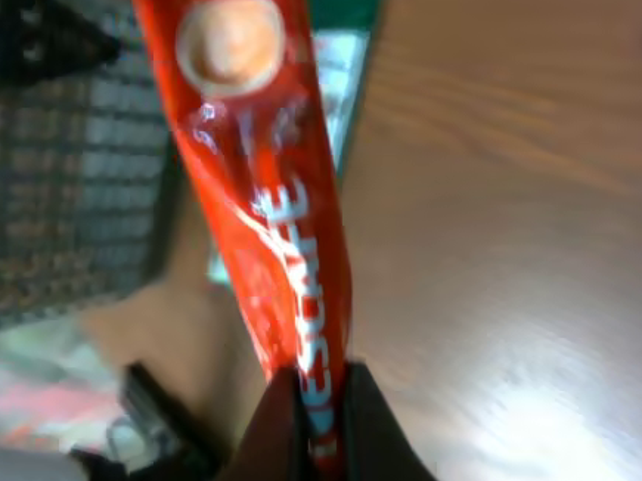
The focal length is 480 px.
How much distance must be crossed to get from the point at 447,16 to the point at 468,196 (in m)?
0.129

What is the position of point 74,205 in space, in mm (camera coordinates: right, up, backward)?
(-255, 36, -488)

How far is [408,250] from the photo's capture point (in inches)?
14.37

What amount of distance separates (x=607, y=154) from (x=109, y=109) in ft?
1.418

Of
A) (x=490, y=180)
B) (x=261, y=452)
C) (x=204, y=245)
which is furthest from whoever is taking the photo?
(x=204, y=245)

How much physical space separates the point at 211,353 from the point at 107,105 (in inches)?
11.49

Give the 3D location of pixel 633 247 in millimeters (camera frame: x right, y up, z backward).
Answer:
(172, -4, -263)

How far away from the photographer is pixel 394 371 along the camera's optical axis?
37.6cm

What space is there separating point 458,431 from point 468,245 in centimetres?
13.1

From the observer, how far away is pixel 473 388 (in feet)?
1.087

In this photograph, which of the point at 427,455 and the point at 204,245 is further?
the point at 204,245

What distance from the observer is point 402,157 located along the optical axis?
14.41 inches

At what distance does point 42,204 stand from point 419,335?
378 mm

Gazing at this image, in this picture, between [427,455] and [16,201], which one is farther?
[16,201]

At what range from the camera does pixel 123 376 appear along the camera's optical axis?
2.243ft

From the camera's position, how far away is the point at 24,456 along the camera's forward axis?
0.414 metres

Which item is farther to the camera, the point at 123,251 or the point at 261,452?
the point at 123,251

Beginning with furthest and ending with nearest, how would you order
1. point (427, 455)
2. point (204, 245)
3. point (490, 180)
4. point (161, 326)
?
point (161, 326) > point (204, 245) > point (427, 455) > point (490, 180)

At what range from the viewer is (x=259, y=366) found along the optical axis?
49.3cm

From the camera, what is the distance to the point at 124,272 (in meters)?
0.568

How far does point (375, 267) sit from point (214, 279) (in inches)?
9.11

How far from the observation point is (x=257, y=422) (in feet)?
0.230

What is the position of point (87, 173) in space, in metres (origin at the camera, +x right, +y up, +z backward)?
(-0.239, 0.069, -0.484)
